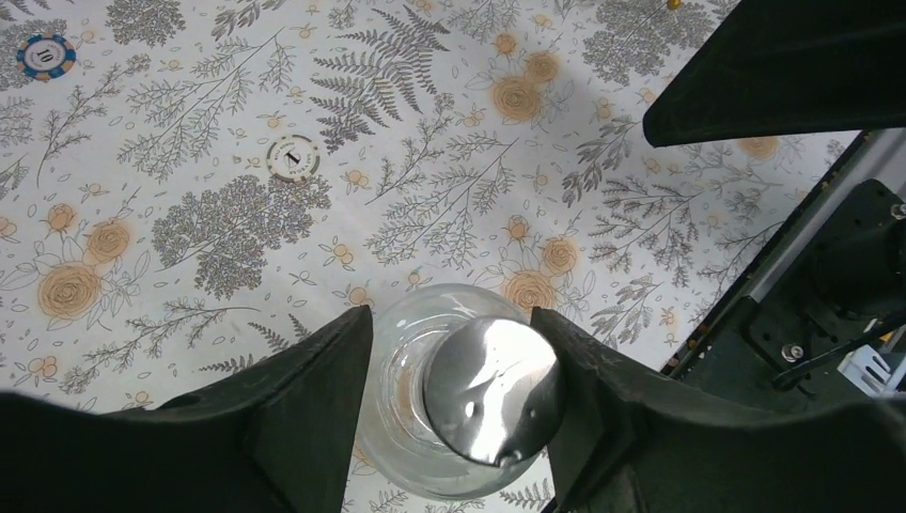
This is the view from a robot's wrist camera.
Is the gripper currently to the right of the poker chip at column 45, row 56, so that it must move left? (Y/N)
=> Y.
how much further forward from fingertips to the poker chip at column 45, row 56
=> 10.7in.
